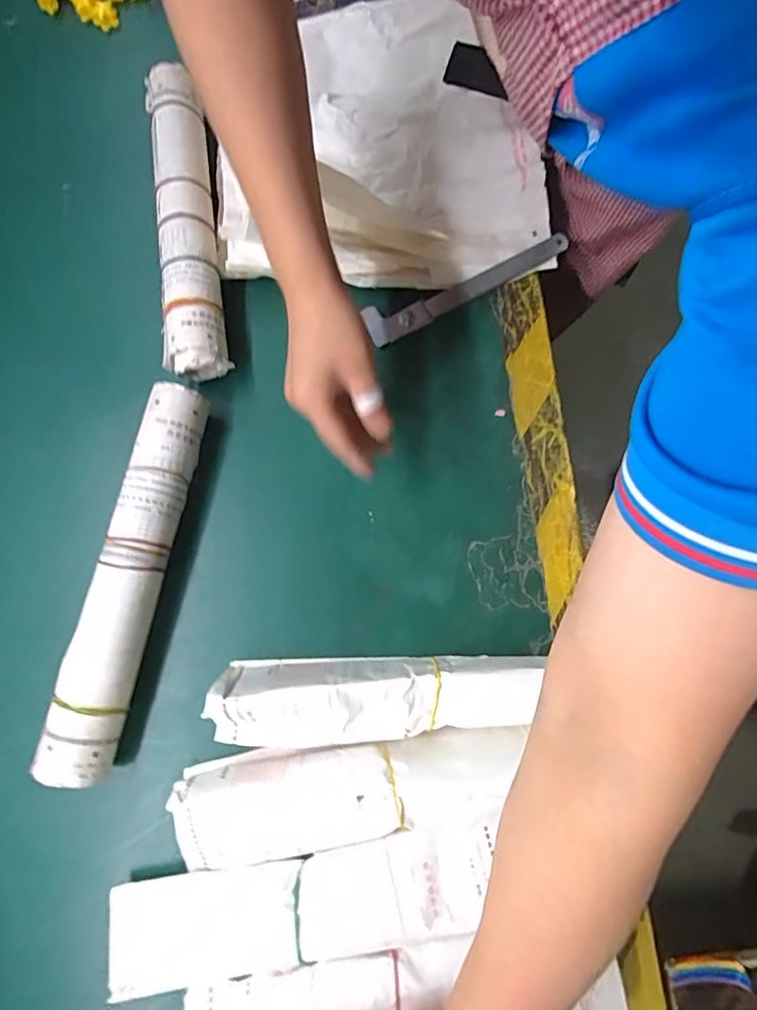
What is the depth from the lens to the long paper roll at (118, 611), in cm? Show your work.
Edges: (180, 385), (67, 788)
Real size across the line of sight ≈ 33.1 cm
Size in the image = √((180 - 67)² + (788 - 385)²) = 419 px
Focal length ≈ 520 px
Depth = focal length · real size / size in the image = 520 · 33.1 / 419 = 41.1 cm
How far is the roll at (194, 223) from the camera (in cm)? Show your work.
Edges: (178, 63), (198, 382)
Real size across the line of sight ≈ 29.8 cm
Size in the image = √((198 - 178)² + (382 - 63)²) = 320 px
Depth = focal length · real size / size in the image = 520 · 29.8 / 320 = 48.4 cm
